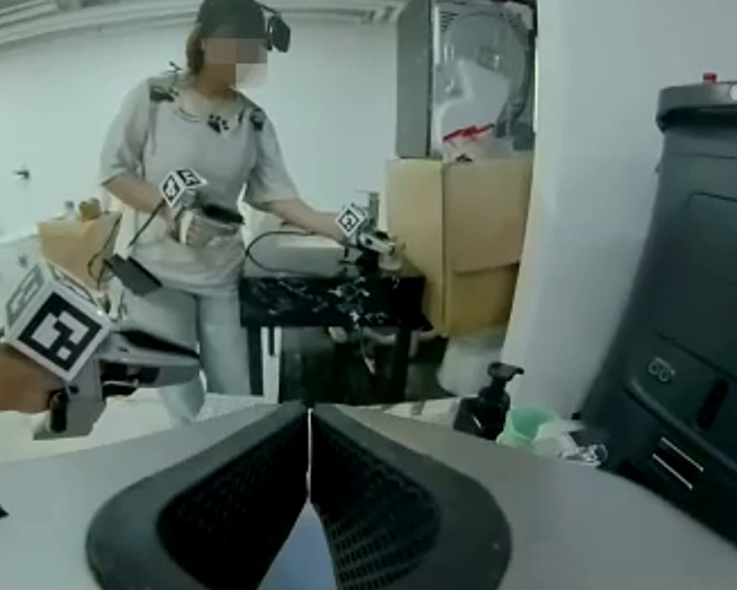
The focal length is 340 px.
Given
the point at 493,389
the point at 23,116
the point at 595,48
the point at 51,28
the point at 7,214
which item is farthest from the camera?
the point at 7,214

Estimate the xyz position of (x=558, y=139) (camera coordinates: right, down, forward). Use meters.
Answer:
(0.422, -0.317, 0.661)

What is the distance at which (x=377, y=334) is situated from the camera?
61.47 inches

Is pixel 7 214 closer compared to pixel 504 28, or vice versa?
pixel 504 28

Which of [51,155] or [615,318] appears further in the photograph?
[51,155]

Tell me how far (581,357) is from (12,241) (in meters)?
3.799

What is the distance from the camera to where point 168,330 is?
0.896 m

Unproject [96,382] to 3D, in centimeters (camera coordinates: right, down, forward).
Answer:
(-23.2, 8.6, 24.6)

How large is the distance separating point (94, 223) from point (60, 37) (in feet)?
6.434

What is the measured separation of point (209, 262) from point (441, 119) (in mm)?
1149

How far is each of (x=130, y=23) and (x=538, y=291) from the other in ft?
12.002

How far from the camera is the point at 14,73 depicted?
1840mm

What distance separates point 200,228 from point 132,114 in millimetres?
369

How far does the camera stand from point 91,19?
5.648ft

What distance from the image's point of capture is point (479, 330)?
3.176ft

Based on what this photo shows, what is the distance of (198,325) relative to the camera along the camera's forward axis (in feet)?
3.164

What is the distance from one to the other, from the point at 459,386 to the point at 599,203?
2.655ft

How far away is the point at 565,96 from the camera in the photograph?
0.620 meters

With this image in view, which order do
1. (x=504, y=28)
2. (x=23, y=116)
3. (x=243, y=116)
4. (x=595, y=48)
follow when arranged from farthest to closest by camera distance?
(x=23, y=116)
(x=504, y=28)
(x=243, y=116)
(x=595, y=48)

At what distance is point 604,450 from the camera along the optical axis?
310 millimetres

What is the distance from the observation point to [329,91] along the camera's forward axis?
2.674 meters

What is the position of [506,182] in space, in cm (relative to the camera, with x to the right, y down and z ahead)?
(33.8, -25.8, 78.2)

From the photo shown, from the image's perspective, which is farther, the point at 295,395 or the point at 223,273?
the point at 295,395
